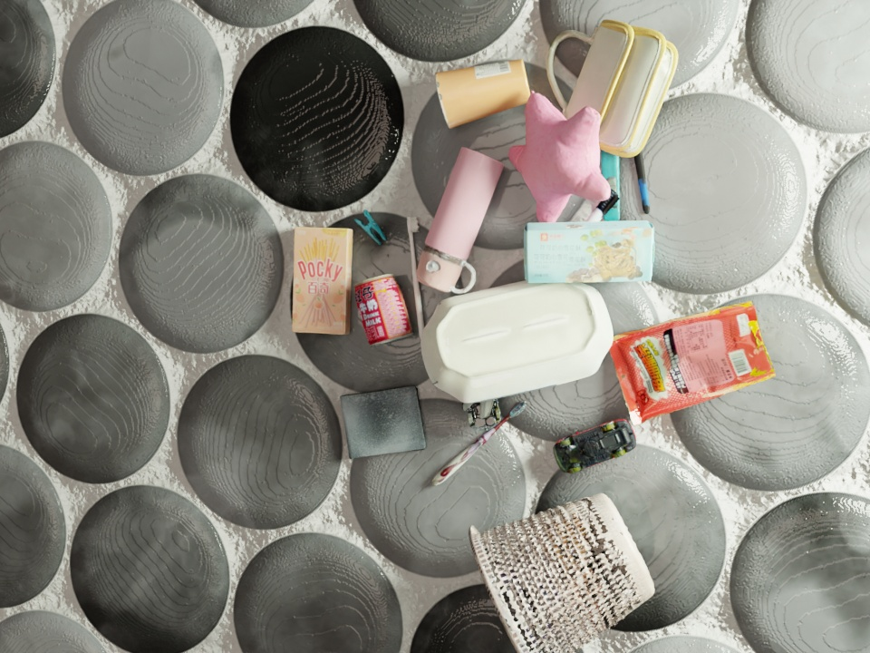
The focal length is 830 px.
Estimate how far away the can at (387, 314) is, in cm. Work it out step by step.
Endpoints: (374, 277), (392, 341)
True size ≈ 9.7 cm
Size in pixels = √((392 − 374)² + (341 − 277)²) = 66 px
Depth = focal length × true size ÷ size in pixels = 830 × 9.7 ÷ 66 = 122.0 cm
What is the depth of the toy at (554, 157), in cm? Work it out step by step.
Endpoints: (539, 92), (539, 222)
True size ≈ 17.3 cm
Size in pixels = 222 − 92 = 130 px
Depth = focal length × true size ÷ size in pixels = 830 × 17.3 ÷ 130 = 110.5 cm
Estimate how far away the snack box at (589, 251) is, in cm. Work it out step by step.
Endpoints: (525, 254), (654, 250)
True size ≈ 17.6 cm
Size in pixels = √((654 − 525)² + (254 − 250)²) = 129 px
Depth = focal length × true size ÷ size in pixels = 830 × 17.6 ÷ 129 = 113.2 cm
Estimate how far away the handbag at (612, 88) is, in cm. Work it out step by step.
Endpoints: (610, 19), (611, 154)
True size ≈ 18.3 cm
Size in pixels = √((611 − 610)² + (154 − 19)²) = 135 px
Depth = focal length × true size ÷ size in pixels = 830 × 18.3 ÷ 135 = 112.5 cm
